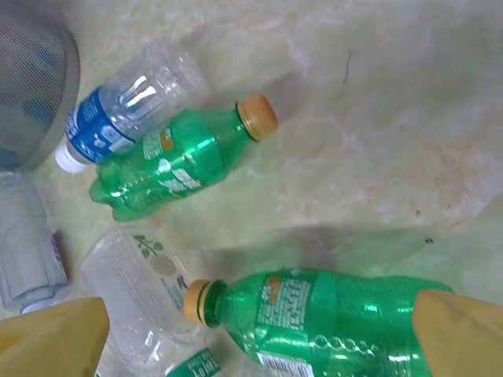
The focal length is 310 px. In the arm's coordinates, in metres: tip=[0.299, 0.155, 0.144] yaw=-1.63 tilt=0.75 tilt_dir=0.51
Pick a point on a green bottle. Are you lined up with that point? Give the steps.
Green bottle: pixel (187, 155)
Going straight down, the gripper lands at: (329, 278)
Offset right in the picture ~ -0.089 m
Offset up in the picture ~ 0.080 m
Picture right, in the arm's axes = (cos(yaw), sin(yaw)) = (cos(-1.63), sin(-1.63)) = (-0.059, -0.998)
Picture up, in the arm's axes = (-sin(yaw), cos(yaw)) = (0.998, -0.059)
Move = offset right * picture right + offset up * picture up = -0.089 * (-0.059, -0.998) + 0.080 * (0.998, -0.059) = (0.085, 0.084) m
New position = tip + move = (0.299, 0.155) + (0.085, 0.084) = (0.384, 0.239) m
Distance to move = sqrt(0.085**2 + 0.084**2) = 0.120 m
Lined up (within 0.02 m)? 0.120 >= 0.02, so no
